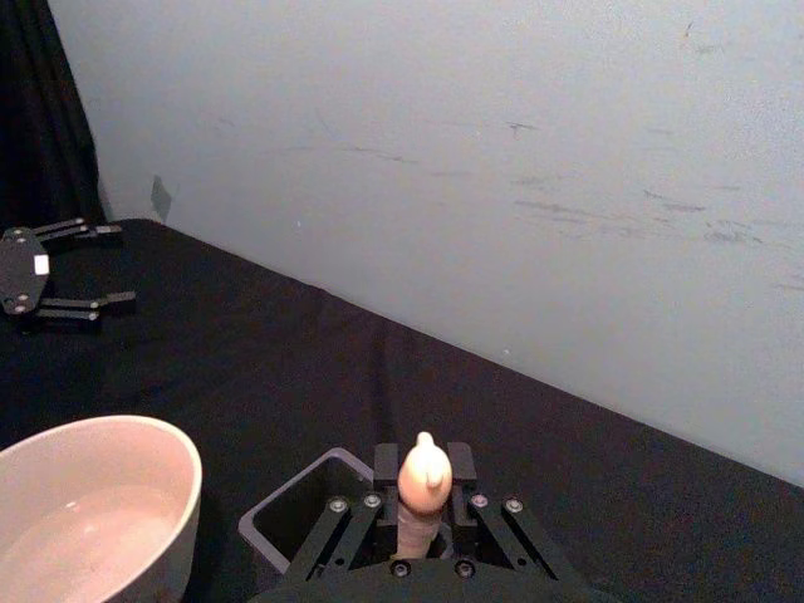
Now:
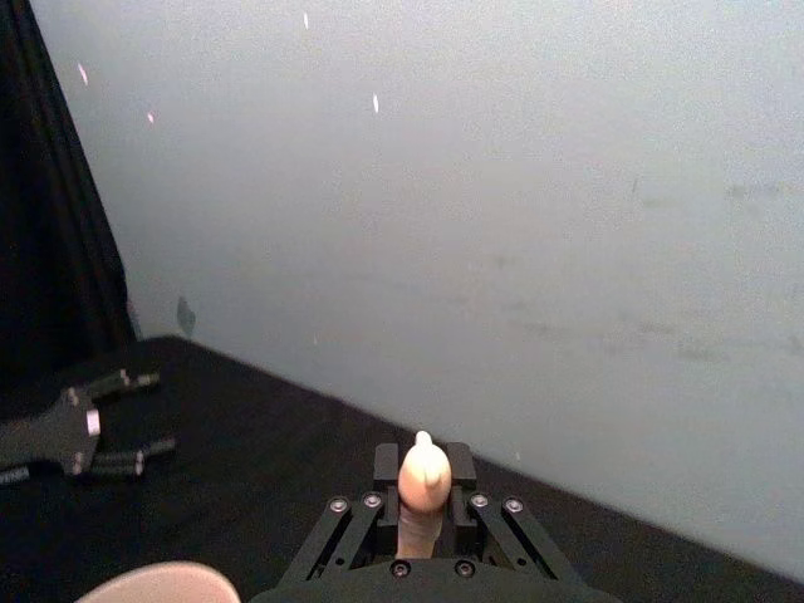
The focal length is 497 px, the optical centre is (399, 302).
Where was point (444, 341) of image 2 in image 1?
[442, 223]
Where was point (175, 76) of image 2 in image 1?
out of view
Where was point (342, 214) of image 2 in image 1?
[344, 72]
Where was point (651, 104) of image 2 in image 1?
out of view
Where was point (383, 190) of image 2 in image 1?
[395, 41]
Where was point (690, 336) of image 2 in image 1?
[721, 216]
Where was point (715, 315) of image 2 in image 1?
[755, 193]
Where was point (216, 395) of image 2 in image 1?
[188, 274]
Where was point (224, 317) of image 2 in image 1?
[202, 197]
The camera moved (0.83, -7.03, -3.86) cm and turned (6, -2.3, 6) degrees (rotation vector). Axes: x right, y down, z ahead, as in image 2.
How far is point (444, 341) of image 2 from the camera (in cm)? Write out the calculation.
Match in image 1: (442, 223)
Lens distortion: small
Without the rotation = (442, 223) rotated by (-6, 2.3, -6) degrees = (456, 270)
Disparity in y = 270 − 341 = -71 px
Pixels from centre = 270 − 302 = -32 px
Depth = (focal length × move down − pixels from centre × move ahead) / disparity = (497 × (-7.03) − (-32) × (-3.86)) / (-71) = (-3493.91 − 123.52) / (-71) = -3617.43 / (-71) = 50.9 cm
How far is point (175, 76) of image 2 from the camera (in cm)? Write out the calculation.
Match in image 1: out of view, so can't triangulate
Estimated depth ≈ 64.1 cm
